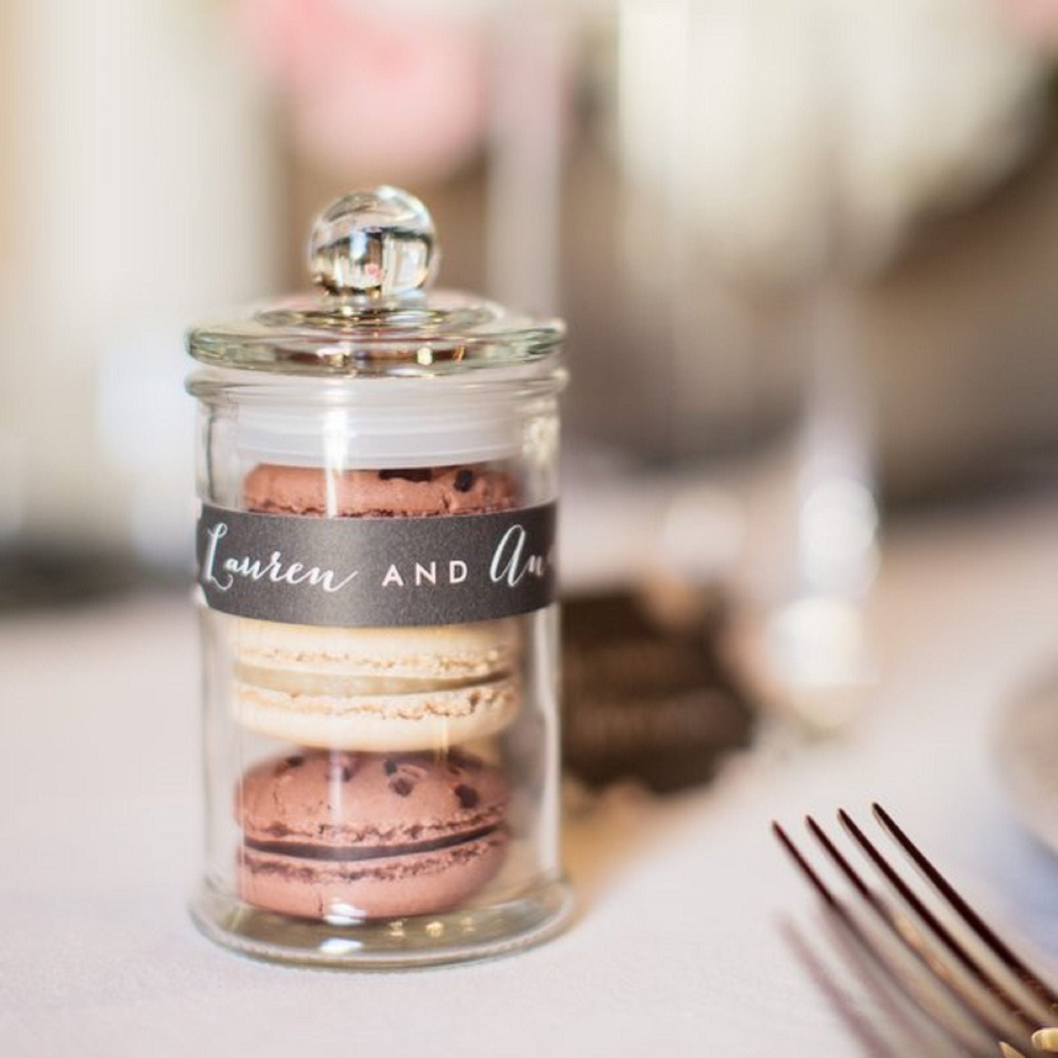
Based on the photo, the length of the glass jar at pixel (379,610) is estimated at 4.6 inches.
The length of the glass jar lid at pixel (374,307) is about 2.2 inches.
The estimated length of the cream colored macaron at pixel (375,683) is 1.7 inches.
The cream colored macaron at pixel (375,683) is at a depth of 15.9 inches.
